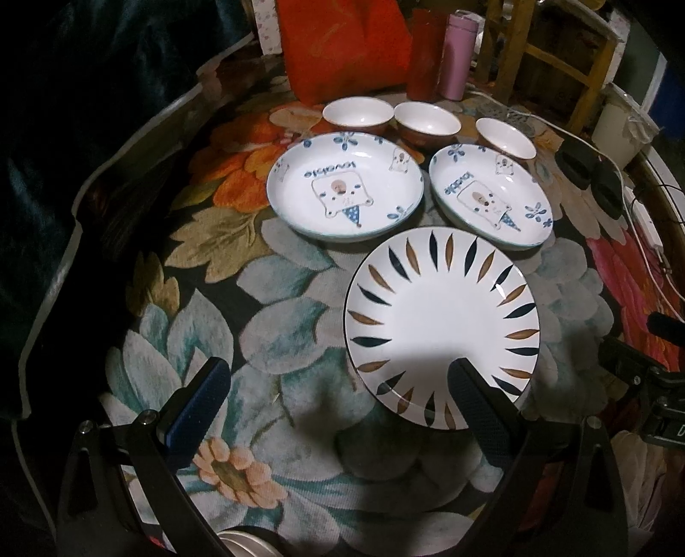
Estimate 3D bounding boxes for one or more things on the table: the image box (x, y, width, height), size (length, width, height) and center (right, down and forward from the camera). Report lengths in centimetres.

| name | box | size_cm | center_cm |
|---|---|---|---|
| white bear print bowl | [266, 132, 157, 111] | [17.9, 17.4, 3.9] | [0.2, -12.0, 31.6] |

